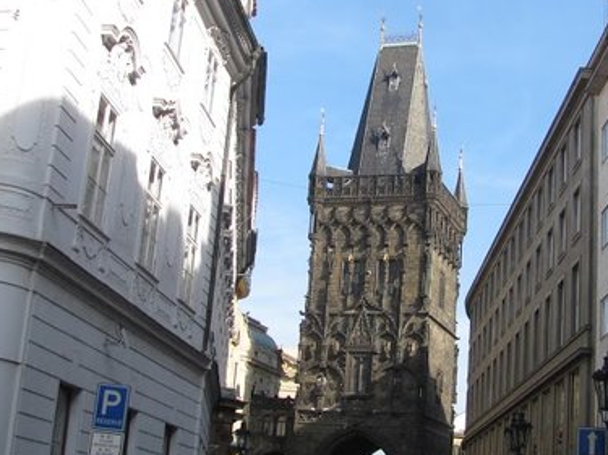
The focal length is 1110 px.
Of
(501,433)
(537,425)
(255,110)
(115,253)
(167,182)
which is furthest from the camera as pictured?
(501,433)

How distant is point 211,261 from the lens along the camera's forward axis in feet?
97.8

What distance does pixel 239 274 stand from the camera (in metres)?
53.9

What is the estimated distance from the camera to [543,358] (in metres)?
47.2

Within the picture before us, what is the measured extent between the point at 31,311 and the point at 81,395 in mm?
3115

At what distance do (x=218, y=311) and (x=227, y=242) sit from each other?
363 centimetres

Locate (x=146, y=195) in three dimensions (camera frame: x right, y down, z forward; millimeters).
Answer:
(-3181, -658, 22868)

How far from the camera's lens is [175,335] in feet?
82.3

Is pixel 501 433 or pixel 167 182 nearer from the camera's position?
pixel 167 182

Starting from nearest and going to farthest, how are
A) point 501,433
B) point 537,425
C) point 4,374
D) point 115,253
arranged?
1. point 4,374
2. point 115,253
3. point 537,425
4. point 501,433

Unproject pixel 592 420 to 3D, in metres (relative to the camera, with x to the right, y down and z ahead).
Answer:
(9.73, 6.52, 36.95)

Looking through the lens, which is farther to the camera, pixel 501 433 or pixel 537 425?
pixel 501 433

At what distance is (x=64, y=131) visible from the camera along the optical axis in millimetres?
17644

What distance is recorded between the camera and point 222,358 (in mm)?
48058

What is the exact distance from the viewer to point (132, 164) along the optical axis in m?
21.6

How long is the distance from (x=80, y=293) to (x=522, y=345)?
128ft

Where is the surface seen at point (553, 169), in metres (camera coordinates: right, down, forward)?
(10.88, -2.55, 47.90)

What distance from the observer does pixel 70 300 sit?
60.1 ft

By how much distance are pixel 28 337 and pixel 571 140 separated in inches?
1238

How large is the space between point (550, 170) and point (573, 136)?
5.33 metres

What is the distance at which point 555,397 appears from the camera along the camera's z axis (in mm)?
44132

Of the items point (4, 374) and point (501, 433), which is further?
point (501, 433)

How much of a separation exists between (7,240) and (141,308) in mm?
6479
